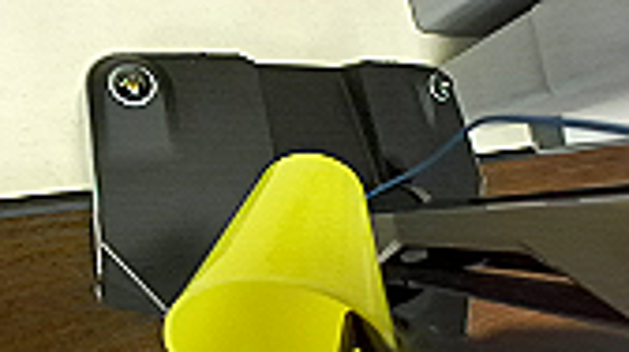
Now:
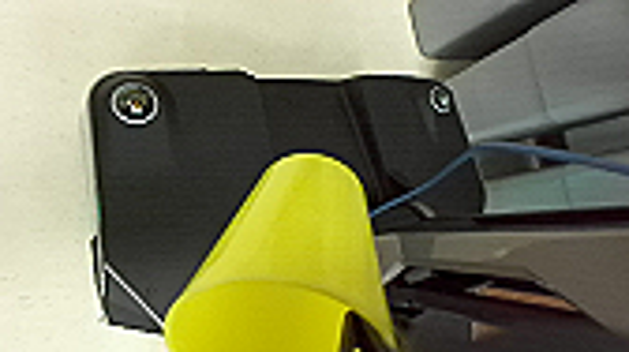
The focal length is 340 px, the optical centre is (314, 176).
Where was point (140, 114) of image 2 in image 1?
[137, 95]
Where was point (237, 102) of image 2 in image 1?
[236, 87]
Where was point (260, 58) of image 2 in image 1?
[259, 41]
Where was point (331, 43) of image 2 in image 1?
[331, 28]
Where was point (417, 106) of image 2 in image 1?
[417, 95]
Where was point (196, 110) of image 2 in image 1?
[195, 94]
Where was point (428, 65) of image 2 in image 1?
[429, 53]
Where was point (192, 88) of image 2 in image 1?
[191, 71]
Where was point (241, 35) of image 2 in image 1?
[240, 18]
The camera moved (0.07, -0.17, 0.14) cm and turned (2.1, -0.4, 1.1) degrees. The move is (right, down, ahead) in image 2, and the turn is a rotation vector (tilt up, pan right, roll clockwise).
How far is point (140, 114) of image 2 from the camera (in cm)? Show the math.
Match in image 1: (137, 95)
Lens distortion: small
Without the rotation = (137, 95) rotated by (-2.1, 0.4, -1.1) degrees = (140, 112)
Disparity in y = 112 - 114 = -2 px, too small to triangulate
Estimated depth ≈ 43.1 cm
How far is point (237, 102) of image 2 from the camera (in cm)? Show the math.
Match in image 1: (236, 87)
Lens distortion: small
Without the rotation = (236, 87) rotated by (-2.1, 0.4, -1.1) degrees = (238, 102)
Disparity in x = 238 - 237 = 1 px, too small to triangulate
Estimated depth ≈ 49.3 cm
